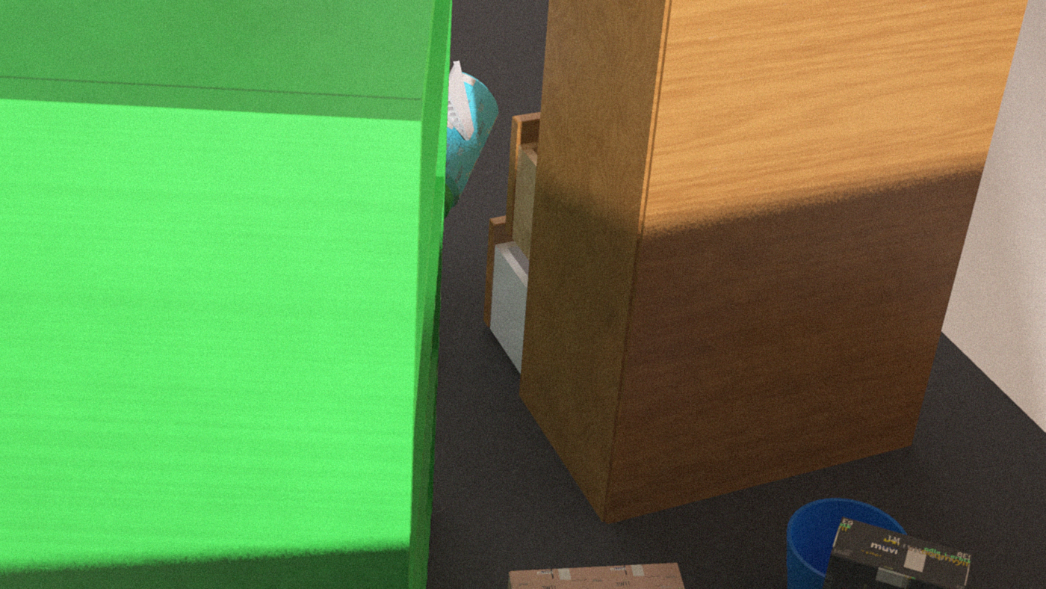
depth of the spot at pixel x=895, y=15 ... 43.9 inches
the spot at pixel x=789, y=497 depth value ... 52.6 inches
camera distance the spot at pixel x=601, y=155 minus the spot at pixel x=424, y=56 ... 22.1 inches
the spot at pixel x=565, y=450 range from camera ... 52.9 inches
the spot at pixel x=691, y=40 depth estimate ... 41.6 inches
estimated depth of the spot at pixel x=308, y=407 ... 25.3 inches
